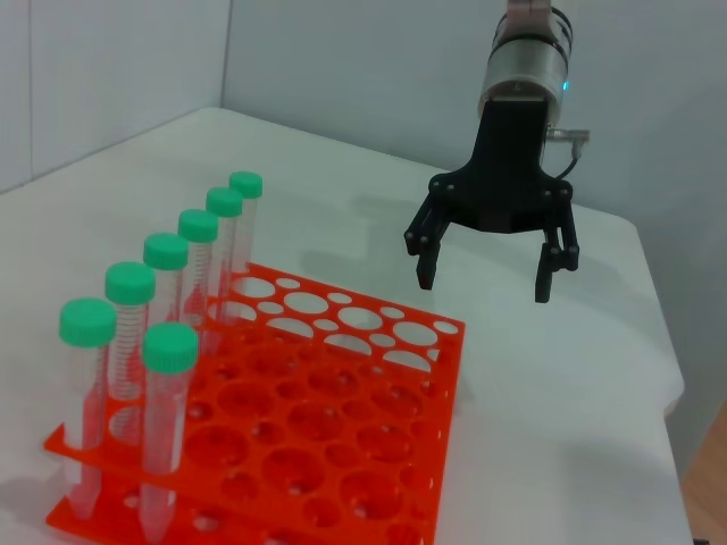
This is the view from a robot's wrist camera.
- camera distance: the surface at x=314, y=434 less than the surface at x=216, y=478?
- no
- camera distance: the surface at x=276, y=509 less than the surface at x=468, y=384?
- yes
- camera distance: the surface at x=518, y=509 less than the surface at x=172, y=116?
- yes
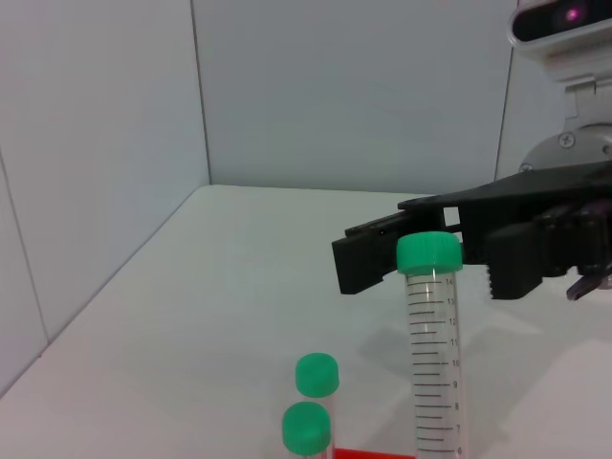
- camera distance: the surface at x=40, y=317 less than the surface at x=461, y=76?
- yes
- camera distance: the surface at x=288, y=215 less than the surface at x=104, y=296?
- no
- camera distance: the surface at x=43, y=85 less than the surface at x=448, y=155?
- yes
